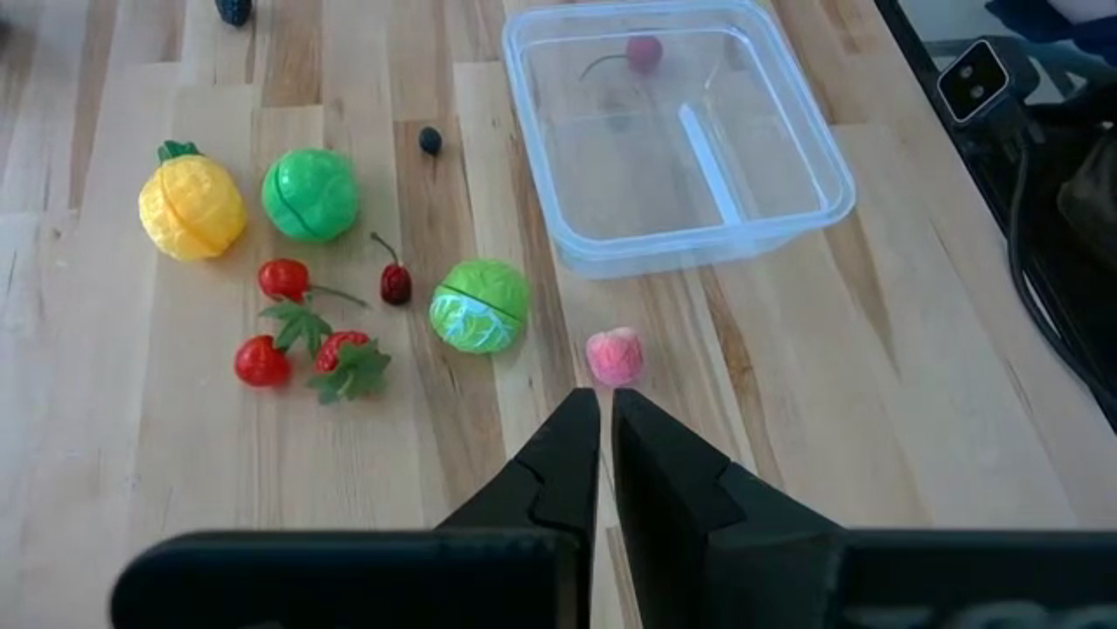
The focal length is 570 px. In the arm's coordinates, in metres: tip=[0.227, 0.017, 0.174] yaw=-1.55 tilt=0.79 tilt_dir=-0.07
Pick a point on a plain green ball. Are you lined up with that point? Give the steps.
Plain green ball: pixel (311, 194)
Where the gripper would land, going straight down: (548, 522)
Offset right in the picture: about -0.132 m
Offset up in the picture: about 0.159 m
Picture right, in the arm's axes = (cos(yaw), sin(yaw)) = (cos(-1.55), sin(-1.55)) = (0.021, -1.000)
Picture up, in the arm's axes = (-sin(yaw), cos(yaw)) = (1.000, 0.021)
Move = offset right * picture right + offset up * picture up = -0.132 * (0.021, -1.000) + 0.159 * (1.000, 0.021) = (0.156, 0.135) m
Target = tip + move = (0.227, 0.017) + (0.156, 0.135) = (0.383, 0.152) m
Distance to move = sqrt(0.156^2 + 0.135^2) = 0.206 m
Lined up (within 0.02 m)? 0.206 >= 0.02, so no
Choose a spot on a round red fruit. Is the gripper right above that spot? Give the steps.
Round red fruit: pixel (262, 366)
Where the gripper would land, going straight down: (548, 522)
Offset right in the picture: about -0.147 m
Offset up in the picture: about 0.070 m
Picture right, in the arm's axes = (cos(yaw), sin(yaw)) = (cos(-1.55), sin(-1.55)) = (0.021, -1.000)
Picture up, in the arm's axes = (-sin(yaw), cos(yaw)) = (1.000, 0.021)
Move = offset right * picture right + offset up * picture up = -0.147 * (0.021, -1.000) + 0.070 * (1.000, 0.021) = (0.067, 0.148) m
Target = tip + move = (0.227, 0.017) + (0.067, 0.148) = (0.294, 0.165) m
Distance to move = sqrt(0.067^2 + 0.148^2) = 0.162 m
Lined up (within 0.02 m)? 0.162 >= 0.02, so no
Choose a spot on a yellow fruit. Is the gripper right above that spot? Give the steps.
Yellow fruit: pixel (192, 203)
Where the gripper would land, going straight down: (548, 522)
Offset right in the picture: about -0.189 m
Offset up in the picture: about 0.148 m
Picture right, in the arm's axes = (cos(yaw), sin(yaw)) = (cos(-1.55), sin(-1.55)) = (0.021, -1.000)
Picture up, in the arm's axes = (-sin(yaw), cos(yaw)) = (1.000, 0.021)
Move = offset right * picture right + offset up * picture up = -0.189 * (0.021, -1.000) + 0.148 * (1.000, 0.021) = (0.144, 0.192) m
Target = tip + move = (0.227, 0.017) + (0.144, 0.192) = (0.371, 0.209) m
Distance to move = sqrt(0.144^2 + 0.192^2) = 0.240 m
Lined up (within 0.02 m)? 0.240 >= 0.02, so no
